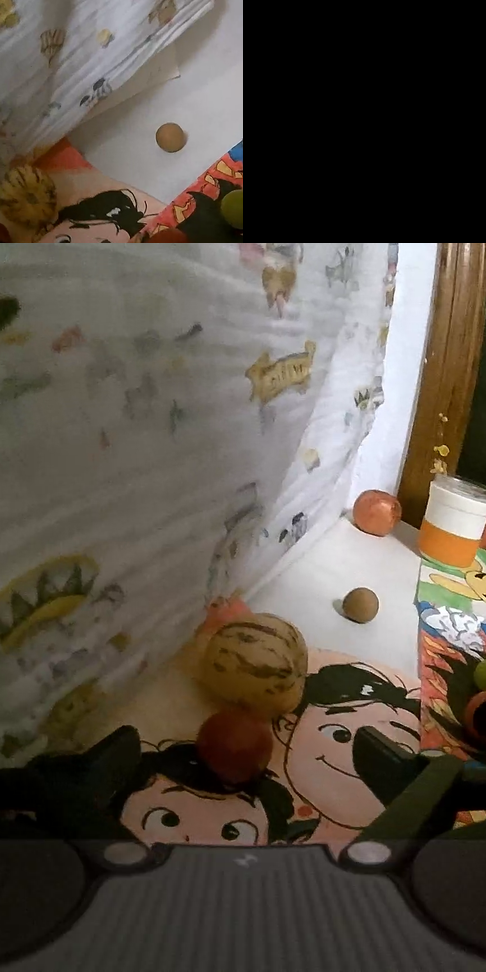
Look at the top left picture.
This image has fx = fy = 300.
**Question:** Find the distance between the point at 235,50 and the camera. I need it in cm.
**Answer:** about 41.5 cm

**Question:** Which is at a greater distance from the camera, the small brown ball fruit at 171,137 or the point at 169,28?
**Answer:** the point at 169,28

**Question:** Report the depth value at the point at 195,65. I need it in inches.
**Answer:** about 15.1 in

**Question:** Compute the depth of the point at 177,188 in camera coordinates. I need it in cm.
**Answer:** about 22.8 cm

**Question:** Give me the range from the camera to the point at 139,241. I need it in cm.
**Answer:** about 19.0 cm

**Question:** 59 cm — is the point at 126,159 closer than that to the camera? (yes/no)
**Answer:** yes

